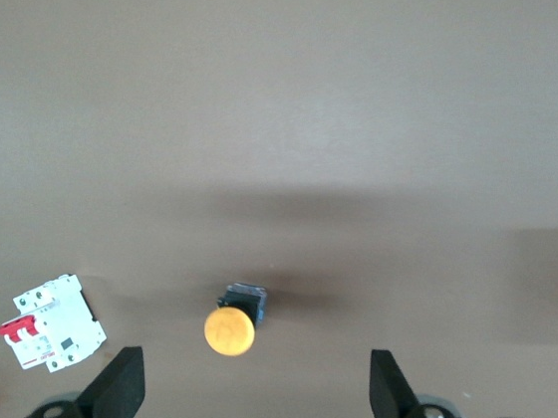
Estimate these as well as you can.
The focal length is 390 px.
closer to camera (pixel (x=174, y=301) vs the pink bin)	no pink bin visible
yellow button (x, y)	(x=231, y=327)
